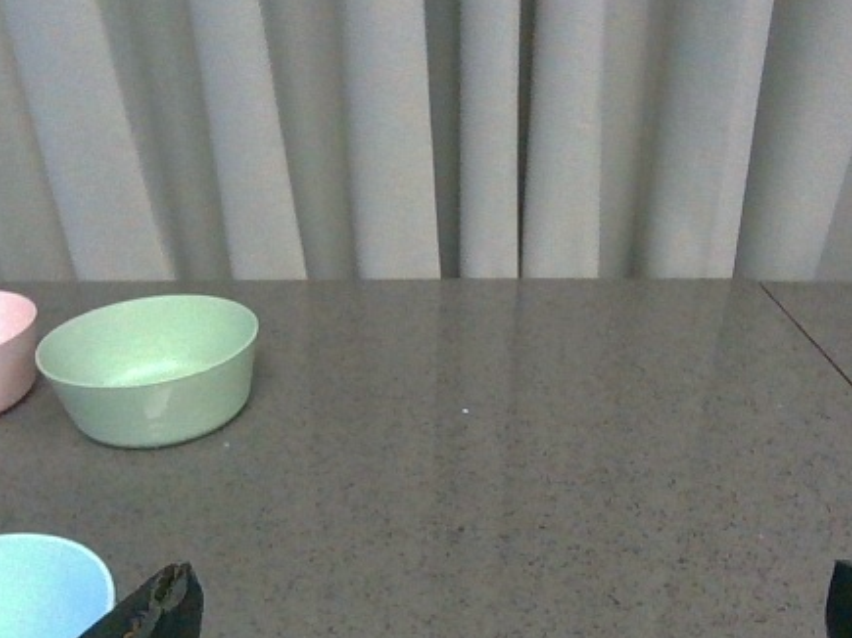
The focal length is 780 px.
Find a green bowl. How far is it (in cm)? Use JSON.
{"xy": [122, 394], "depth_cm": 38.4}
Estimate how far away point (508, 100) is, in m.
0.56
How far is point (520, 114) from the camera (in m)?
0.59
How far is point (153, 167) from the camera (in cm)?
61.5
